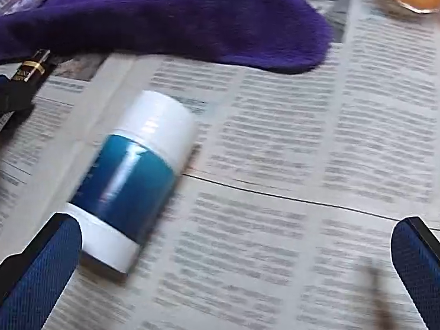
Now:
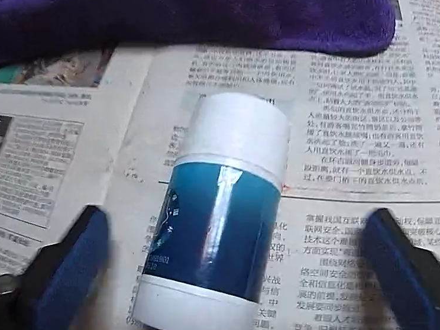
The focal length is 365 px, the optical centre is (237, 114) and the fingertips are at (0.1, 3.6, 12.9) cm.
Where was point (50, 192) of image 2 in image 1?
[40, 151]
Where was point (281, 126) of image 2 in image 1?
[186, 121]
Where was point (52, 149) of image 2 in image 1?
[50, 122]
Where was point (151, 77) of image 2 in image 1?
[128, 77]
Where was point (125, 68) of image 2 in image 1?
[112, 68]
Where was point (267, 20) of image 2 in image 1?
[211, 39]
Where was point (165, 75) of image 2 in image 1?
[137, 77]
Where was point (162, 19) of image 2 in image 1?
[138, 34]
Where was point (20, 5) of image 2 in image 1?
[47, 13]
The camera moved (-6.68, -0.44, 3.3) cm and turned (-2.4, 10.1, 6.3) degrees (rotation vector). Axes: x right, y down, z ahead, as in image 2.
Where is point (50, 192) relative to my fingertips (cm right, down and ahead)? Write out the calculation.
In image 1: (40, 151)
Lens distortion: too large to triangulate
Depth: about 13.9 cm
Right of the camera: about -8.0 cm
Down from the camera: about 3.3 cm
From the fingertips = (right, down, depth) - fingertips = (-8.0, 3.3, 13.9) - (0.1, 3.6, 12.9) = (-8.1, -0.3, 1.0) cm
Between the fingers? no
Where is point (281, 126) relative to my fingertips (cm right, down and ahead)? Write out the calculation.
In image 1: (186, 121)
Lens distortion: small
Without the rotation = (186, 121) rotated by (2.4, -10.1, -6.3) degrees = (118, 115)
Disparity in x = 118 - 281 = -163 px
Pixels from centre = 118 - 237 = -119 px
Depth = (focal length * move right - pixels from centre * move ahead) / disparity = (365 * (-6.68) - (-119) * 3.3) / (-163) = (-2438.2 - (-392.7)) / (-163) = -2045.5 / (-163) = 12.5 cm
Right of the camera = (x - centre x) * depth / focal length = (281 - 237) * 12.5 / 365 = 1.5 cm
Down from the camera = (y - centre y) * depth / focal length = (126 - 114) * 12.5 / 365 = 0.4 cm
From the fingertips = (right, down, depth) - fingertips = (1.5, 0.4, 12.5) - (0.1, 3.6, 12.9) = (1.4, -3.2, -0.4) cm
Between the fingers? no
